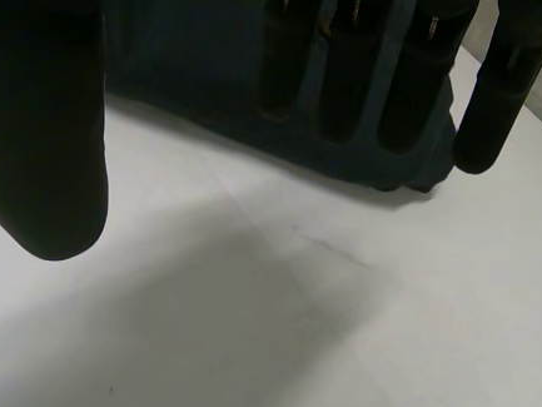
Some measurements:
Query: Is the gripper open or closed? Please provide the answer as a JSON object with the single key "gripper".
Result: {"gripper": "open"}
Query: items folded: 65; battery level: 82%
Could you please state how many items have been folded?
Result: A total of 65 items have been folded.
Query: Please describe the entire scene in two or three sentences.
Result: A dark, bluish piece of fabric lies on a white surface that bears faint marks and a broad shadow. Several black, rounded gripper fingers extend into the view from the top, with a thicker one at the left. A greyish area is visible beyond the surface in the upper right corner.
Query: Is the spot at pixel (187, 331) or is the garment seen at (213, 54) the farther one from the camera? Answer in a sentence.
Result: I think the garment seen at (213, 54).
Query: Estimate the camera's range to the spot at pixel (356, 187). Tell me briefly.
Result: Close to 30.8 centimeters.
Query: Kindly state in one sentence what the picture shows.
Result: The picture shows the black fingers of a gripper above a dark cloth-like item on a white surface.
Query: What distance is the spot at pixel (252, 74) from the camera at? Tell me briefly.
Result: Around 26.7 centimeters.
